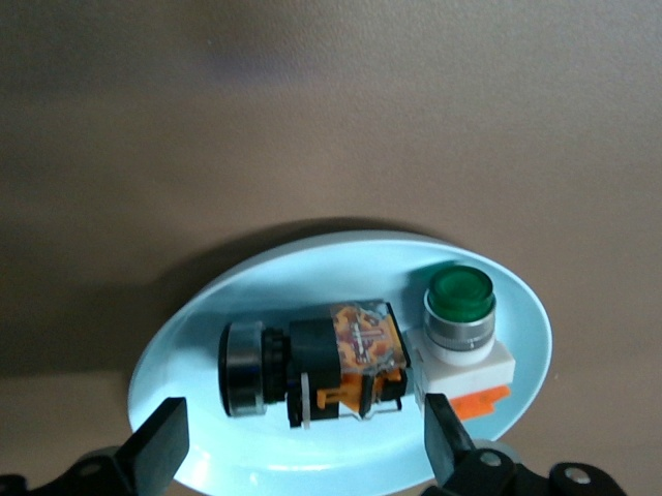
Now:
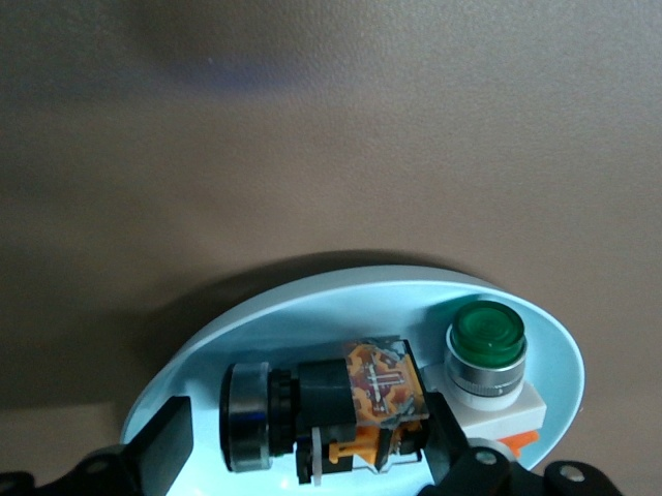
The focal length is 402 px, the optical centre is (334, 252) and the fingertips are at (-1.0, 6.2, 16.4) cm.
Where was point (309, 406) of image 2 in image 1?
[299, 356]
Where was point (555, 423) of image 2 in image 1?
[528, 381]
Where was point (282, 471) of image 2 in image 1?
[276, 420]
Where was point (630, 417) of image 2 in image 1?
[600, 382]
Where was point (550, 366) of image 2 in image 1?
[520, 328]
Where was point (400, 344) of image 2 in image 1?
[383, 306]
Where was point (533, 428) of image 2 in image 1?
[504, 382]
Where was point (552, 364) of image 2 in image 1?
[522, 326]
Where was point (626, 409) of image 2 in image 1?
[596, 374]
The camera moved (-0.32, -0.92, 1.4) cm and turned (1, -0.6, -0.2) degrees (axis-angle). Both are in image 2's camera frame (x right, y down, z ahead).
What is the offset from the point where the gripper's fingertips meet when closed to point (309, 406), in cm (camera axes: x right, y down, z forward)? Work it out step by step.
In image 1: (299, 356)
Lens distortion: small
With the camera's turn undone = (299, 356) rotated by (-1, 0.6, 0.2) degrees = (303, 363)
Shift in y = 363 - 406 = -43 px
Pixels from centre = 363 - 252 = 111 px
Depth = (focal length * move down - pixels from centre * move ahead) / shift = (402 * (-0.92) - 111 * 1.4) / (-43) = (-369.84 - 155.4) / (-43) = -525.24 / (-43) = 12.2 cm
Right of the camera = (x - centre x) * depth / focal length = (309 - 334) * 12.2 / 402 = -0.8 cm
Down from the camera = (y - centre y) * depth / focal length = (406 - 252) * 12.2 / 402 = 4.7 cm
From the fingertips = (right, down, depth) - fingertips = (-0.8, 4.7, 12.2) - (-1.0, 6.2, 16.4) = (0.2, -1.5, -4.2) cm
Would closing now pinch that exact spot? no
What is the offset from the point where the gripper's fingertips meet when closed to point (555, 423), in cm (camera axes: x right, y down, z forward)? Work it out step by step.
In image 1: (528, 381)
Lens distortion: small
With the camera's turn undone = (528, 381) rotated by (-1, 0.6, 0.2) degrees = (534, 390)
Shift in y = 390 - 423 = -33 px
Pixels from centre = 390 - 252 = 138 px
Depth = (focal length * move down - pixels from centre * move ahead) / shift = (402 * (-0.92) - 138 * 1.4) / (-33) = (-369.84 - 193.2) / (-33) = -563.04 / (-33) = 17.1 cm
Right of the camera ≈ 9.5 cm
Down from the camera ≈ 7.4 cm
From the fingertips = (right, down, depth) - fingertips = (9.5, 7.4, 17.1) - (-1.0, 6.2, 16.4) = (10.5, 1.2, 0.7) cm
Would closing now pinch that exact spot? no
